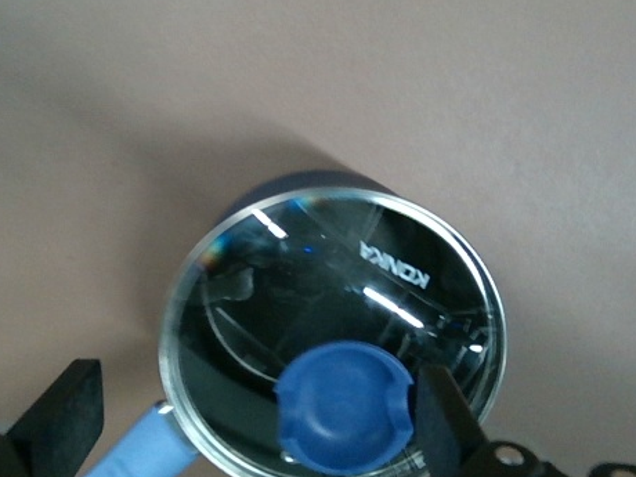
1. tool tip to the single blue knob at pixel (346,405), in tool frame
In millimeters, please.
Roughly 31 mm right, 30 mm down and 53 mm forward.
